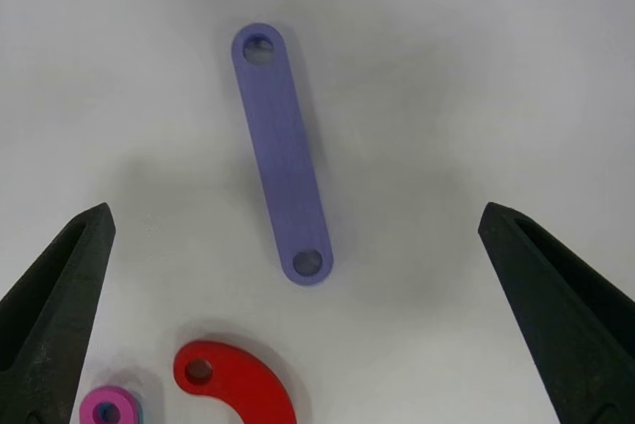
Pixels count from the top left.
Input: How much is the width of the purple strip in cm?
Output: 1.8 centimeters.
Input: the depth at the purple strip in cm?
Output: 15.6 centimeters.
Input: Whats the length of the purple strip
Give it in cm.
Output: 8.8 centimeters.
